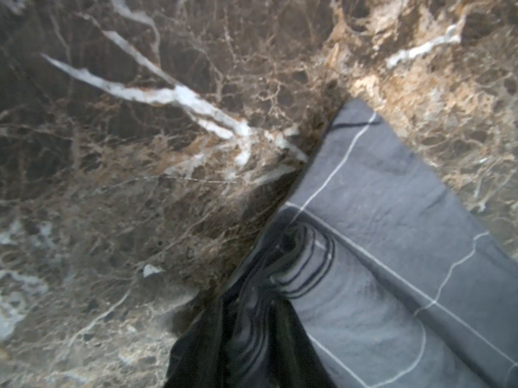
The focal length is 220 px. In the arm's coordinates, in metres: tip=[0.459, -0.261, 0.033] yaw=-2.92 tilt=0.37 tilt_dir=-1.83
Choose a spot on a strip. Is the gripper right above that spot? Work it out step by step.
Strip: at (385, 234)
Going straight down, the gripper lands at: (255, 312)
Error right in the picture ≈ 0.066 m
Error up in the picture ≈ 0.027 m
Picture right, in the arm's axes = (cos(yaw), sin(yaw)) = (cos(-2.92), sin(-2.92)) = (-0.976, -0.220)
Picture up, in the arm's axes = (-sin(yaw), cos(yaw)) = (0.220, -0.976)
Move = error right · picture right + error up · picture up = 0.066 · (-0.976, -0.220) + 0.027 · (0.220, -0.976) = (-0.058, -0.041) m
New position = tip + move = (0.459, -0.261) + (-0.058, -0.041) = (0.401, -0.302) m
Length of the move = √((-0.058)² + (-0.041)²) = 0.071 m
Lined up (within 0.02 m)? 0.071 ≥ 0.02, so no
